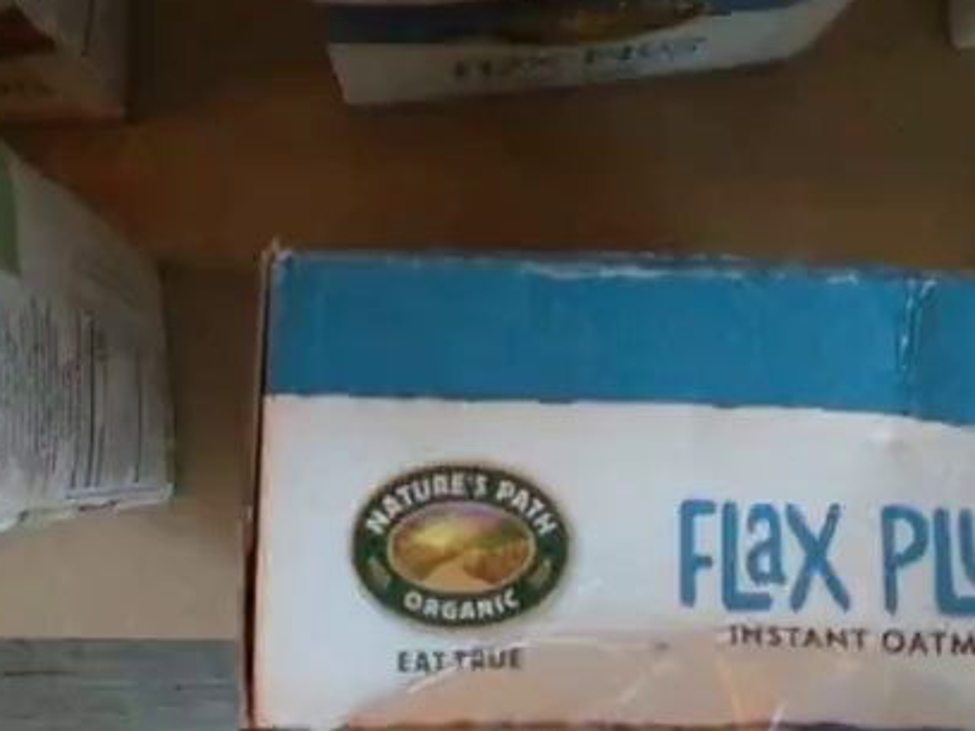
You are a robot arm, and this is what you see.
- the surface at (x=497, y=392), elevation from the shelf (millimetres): 197
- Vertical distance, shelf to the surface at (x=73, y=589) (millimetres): 0
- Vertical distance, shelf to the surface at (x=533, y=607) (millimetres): 196
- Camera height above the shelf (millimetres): 391
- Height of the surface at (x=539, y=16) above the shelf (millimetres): 76
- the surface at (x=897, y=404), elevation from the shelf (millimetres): 194
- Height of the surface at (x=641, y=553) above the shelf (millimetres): 195
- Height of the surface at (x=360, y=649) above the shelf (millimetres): 198
